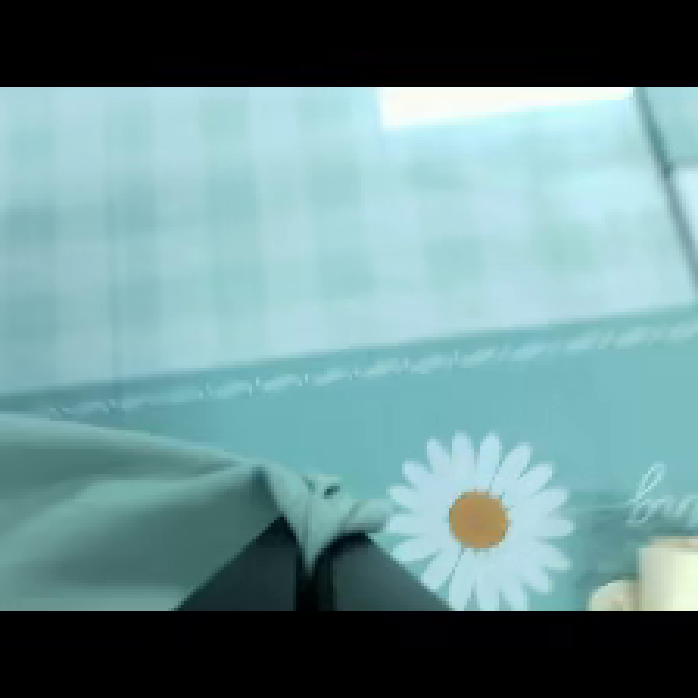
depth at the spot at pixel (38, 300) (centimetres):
56
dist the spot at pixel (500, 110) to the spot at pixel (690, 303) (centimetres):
21
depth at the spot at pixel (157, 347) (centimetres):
54
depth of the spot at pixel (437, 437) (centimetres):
50
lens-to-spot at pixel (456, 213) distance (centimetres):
55
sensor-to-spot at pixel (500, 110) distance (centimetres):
57
